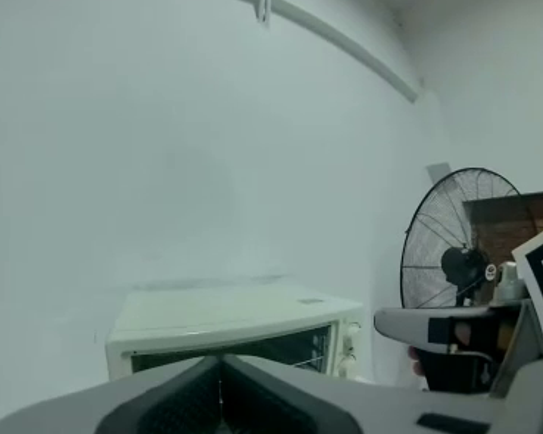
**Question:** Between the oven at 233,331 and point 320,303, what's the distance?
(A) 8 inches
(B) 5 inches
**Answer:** (A) 8 inches

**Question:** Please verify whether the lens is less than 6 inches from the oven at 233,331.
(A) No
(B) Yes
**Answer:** (A) No

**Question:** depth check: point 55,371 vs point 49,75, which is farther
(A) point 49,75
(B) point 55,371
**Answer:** (A) point 49,75

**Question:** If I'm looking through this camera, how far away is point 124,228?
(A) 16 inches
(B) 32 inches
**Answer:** (A) 16 inches

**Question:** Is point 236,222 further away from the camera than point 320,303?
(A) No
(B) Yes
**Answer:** (B) Yes

